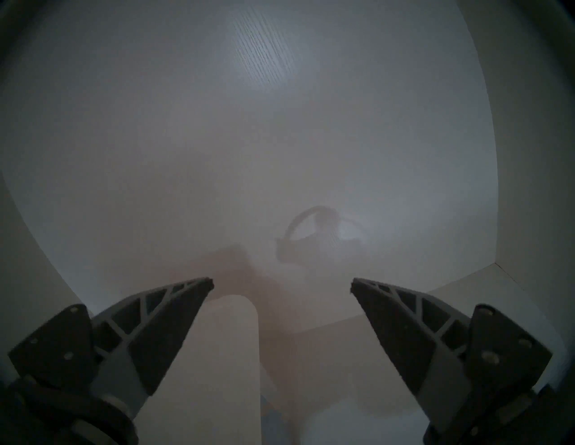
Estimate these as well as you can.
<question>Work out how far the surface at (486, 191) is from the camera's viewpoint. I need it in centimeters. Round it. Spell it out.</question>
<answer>Thirty-four centimetres.</answer>
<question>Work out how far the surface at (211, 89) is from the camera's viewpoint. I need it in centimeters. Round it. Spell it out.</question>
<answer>Twenty-eight centimetres.</answer>
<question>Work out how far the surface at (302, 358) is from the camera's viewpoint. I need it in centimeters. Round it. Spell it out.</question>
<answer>Forty-three centimetres.</answer>
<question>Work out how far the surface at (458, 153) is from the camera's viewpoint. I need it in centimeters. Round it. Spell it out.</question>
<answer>Thirty-one centimetres.</answer>
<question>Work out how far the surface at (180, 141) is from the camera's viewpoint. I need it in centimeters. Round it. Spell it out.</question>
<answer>Thirty-two centimetres.</answer>
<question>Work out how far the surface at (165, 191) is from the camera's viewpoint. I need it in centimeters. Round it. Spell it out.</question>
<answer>Thirty-five centimetres.</answer>
